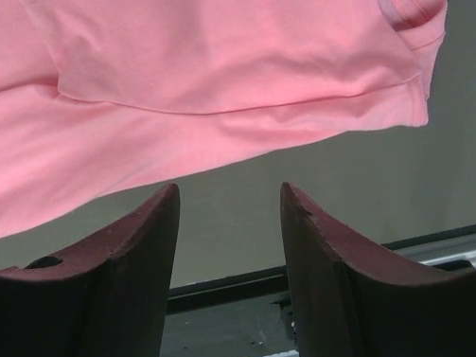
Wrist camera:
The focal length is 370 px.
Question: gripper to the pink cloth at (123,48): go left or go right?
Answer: left

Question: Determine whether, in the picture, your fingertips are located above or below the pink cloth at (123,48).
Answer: below

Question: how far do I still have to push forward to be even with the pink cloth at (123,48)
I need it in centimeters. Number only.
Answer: 9.7

